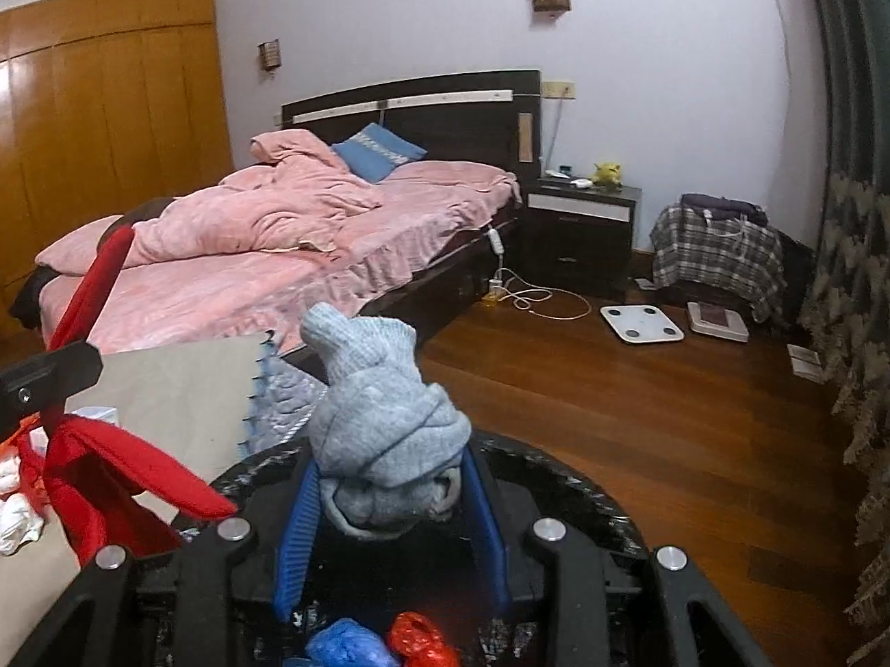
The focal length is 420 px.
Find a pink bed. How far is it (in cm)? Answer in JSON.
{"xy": [268, 250], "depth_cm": 113.7}
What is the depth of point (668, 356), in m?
1.25
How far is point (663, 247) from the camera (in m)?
1.48
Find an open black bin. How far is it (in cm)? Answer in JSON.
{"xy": [582, 503], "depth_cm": 26.5}
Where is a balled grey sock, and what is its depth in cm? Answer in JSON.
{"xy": [383, 420], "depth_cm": 9.8}
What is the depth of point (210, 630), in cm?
4.9
